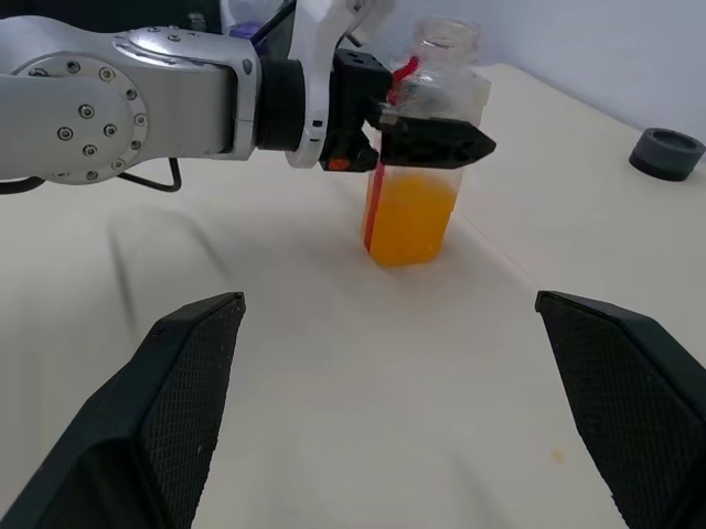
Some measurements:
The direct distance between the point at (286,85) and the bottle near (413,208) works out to 11.8 centimeters.
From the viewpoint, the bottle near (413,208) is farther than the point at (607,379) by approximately 22.1 centimeters.
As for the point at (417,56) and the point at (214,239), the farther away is the point at (214,239).
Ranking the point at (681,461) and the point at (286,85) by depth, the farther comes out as the point at (286,85).
